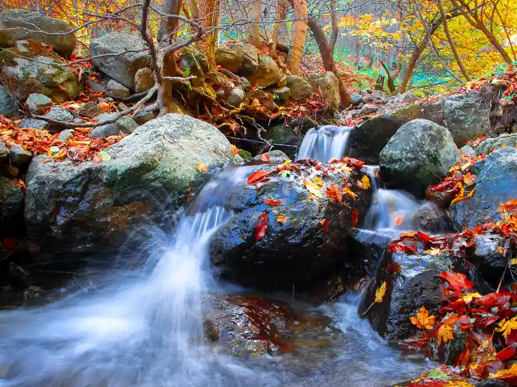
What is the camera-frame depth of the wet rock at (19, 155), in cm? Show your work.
Opposite edges: (9, 156), (32, 156)
True span across the view ~ 28.7 cm
Span in pixels = 32 - 9 = 23 px
Focal length ~ 380 px
Distance from the camera = focal length * true span / span in pixels = 380 * 28.7 / 23 = 474.2 cm
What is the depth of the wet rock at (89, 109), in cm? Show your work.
Opposite edges: (79, 109), (101, 109)
True span across the view ~ 37.7 cm
Span in pixels = 101 - 79 = 22 px
Distance from the camera = focal length * true span / span in pixels = 380 * 37.7 / 22 = 651.2 cm
